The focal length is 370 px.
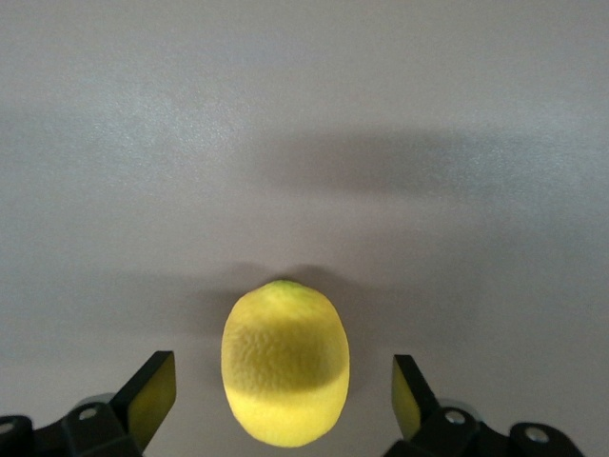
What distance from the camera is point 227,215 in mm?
200

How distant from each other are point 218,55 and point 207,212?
0.261 ft

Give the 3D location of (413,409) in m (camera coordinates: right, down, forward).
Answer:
(0.035, 0.058, 0.120)

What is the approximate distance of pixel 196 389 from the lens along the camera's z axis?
0.223 metres

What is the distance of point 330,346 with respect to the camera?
166 mm

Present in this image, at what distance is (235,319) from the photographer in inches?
6.83

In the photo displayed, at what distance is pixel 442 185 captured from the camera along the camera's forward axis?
198 mm

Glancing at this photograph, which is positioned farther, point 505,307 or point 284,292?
point 505,307

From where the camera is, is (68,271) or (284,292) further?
(68,271)

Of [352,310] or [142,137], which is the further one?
[352,310]

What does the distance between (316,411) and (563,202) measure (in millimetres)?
172

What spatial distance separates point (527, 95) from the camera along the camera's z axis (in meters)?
0.188

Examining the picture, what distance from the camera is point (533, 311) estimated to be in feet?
0.705

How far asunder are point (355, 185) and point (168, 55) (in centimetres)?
11.4

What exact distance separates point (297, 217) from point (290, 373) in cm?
8.1

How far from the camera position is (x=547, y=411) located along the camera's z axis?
0.755 ft

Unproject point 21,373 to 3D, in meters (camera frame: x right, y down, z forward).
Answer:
(-0.171, 0.084, 0.219)

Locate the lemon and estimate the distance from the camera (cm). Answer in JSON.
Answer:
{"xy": [285, 363], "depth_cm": 15.7}
